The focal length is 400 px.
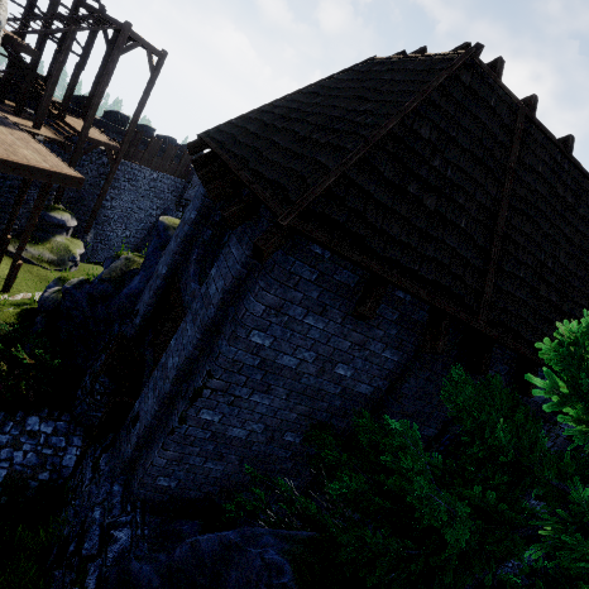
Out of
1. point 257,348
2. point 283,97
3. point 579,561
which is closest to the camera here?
point 579,561

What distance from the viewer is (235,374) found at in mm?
5756

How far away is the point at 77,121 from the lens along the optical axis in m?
23.5

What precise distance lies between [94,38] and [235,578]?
25412mm

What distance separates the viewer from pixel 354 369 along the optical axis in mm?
6471

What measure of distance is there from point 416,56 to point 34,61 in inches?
796

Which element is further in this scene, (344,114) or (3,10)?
(3,10)

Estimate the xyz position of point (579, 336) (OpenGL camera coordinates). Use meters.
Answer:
(2.96, -0.45, -4.56)

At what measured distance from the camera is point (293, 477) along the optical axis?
7263 millimetres

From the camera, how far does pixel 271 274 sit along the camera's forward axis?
526 cm

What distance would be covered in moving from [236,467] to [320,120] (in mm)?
5866

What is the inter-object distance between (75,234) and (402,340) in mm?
25022

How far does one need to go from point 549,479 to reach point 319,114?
242 inches

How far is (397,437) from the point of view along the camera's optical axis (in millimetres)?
4054

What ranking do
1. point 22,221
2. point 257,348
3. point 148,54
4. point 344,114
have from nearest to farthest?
point 257,348, point 344,114, point 22,221, point 148,54

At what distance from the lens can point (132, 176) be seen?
27629mm

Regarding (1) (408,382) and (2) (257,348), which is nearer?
(2) (257,348)

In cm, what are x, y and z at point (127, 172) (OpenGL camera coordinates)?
(-1163, 838, -2704)

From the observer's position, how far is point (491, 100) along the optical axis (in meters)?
6.54

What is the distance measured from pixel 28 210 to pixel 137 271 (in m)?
13.0

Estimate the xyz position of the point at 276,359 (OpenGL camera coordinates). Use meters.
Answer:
(-0.29, -0.95, -5.87)

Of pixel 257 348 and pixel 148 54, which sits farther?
pixel 148 54

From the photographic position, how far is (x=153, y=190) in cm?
3037
